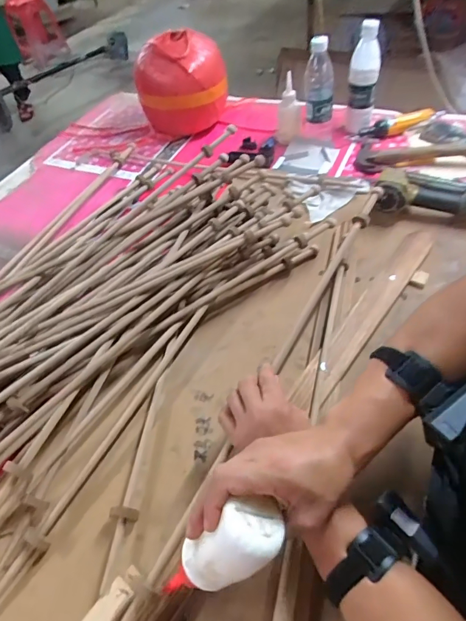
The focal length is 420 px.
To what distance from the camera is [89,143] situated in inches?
42.65

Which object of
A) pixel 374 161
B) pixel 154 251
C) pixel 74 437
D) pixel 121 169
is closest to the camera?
pixel 74 437

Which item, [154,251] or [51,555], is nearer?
[51,555]

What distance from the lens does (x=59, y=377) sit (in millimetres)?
592

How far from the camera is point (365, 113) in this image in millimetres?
909

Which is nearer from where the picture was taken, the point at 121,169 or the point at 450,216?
the point at 450,216

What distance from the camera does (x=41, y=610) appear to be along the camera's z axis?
0.462 m

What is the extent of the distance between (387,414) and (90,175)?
91.2 centimetres

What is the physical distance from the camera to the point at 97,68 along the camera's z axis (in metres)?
2.449

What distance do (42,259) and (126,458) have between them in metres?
0.444

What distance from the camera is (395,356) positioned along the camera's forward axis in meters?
0.415

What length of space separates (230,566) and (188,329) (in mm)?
357

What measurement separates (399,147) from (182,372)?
0.683 meters

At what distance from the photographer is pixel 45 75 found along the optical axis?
7.443 feet

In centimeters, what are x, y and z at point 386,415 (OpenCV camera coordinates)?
(14.2, 9.8, 39.1)

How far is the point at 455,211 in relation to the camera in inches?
28.63

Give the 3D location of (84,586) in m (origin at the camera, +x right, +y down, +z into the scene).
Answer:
(-0.167, 0.310, 0.473)

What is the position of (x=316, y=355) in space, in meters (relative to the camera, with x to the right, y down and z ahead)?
(0.120, 0.065, 0.604)

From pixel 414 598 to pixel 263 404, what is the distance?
21.2 cm

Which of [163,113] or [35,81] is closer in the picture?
[163,113]

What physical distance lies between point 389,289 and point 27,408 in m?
0.557

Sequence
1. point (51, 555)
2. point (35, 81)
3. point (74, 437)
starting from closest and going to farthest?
point (51, 555), point (74, 437), point (35, 81)

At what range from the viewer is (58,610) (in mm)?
460
